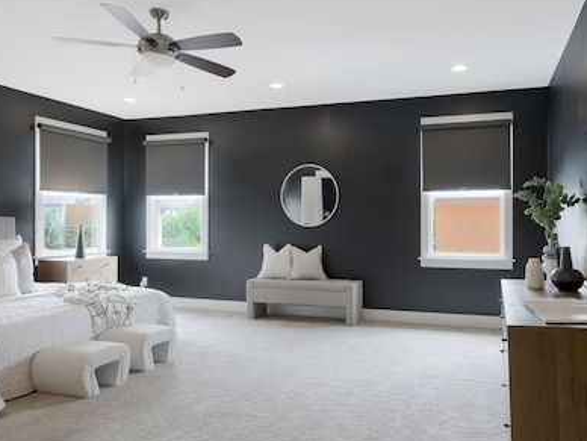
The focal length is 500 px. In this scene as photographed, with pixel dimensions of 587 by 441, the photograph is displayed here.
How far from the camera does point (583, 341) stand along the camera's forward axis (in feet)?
6.32

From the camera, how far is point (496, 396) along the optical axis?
3370mm

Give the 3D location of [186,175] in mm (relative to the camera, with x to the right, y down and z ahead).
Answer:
(-1484, -636, 7395)

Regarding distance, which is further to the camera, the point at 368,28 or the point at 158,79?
the point at 158,79

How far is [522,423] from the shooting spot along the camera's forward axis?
2.00m

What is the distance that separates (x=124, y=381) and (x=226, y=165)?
3797mm

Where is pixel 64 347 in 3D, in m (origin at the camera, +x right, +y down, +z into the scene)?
(-1.65, 0.94, 3.86)

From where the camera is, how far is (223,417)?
10.5 feet

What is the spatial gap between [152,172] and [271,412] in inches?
202

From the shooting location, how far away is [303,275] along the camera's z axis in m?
6.34

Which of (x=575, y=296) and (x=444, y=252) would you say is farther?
(x=444, y=252)

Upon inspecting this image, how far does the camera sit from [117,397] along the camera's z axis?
3.64 meters

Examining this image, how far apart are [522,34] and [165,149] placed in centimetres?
517

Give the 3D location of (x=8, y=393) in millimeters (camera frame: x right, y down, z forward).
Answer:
(-1929, 1187, 3645)

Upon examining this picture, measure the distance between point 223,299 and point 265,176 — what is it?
1.82 m

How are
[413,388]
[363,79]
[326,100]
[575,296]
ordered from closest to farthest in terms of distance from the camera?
[575,296], [413,388], [363,79], [326,100]

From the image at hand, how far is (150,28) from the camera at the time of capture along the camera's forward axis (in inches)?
163

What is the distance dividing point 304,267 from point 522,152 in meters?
2.95

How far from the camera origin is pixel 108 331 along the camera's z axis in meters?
4.44

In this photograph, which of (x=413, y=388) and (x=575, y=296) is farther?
(x=413, y=388)

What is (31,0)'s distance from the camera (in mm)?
3783

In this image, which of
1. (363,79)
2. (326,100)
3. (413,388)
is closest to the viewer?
(413,388)

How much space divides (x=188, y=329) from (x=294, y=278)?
4.59 feet
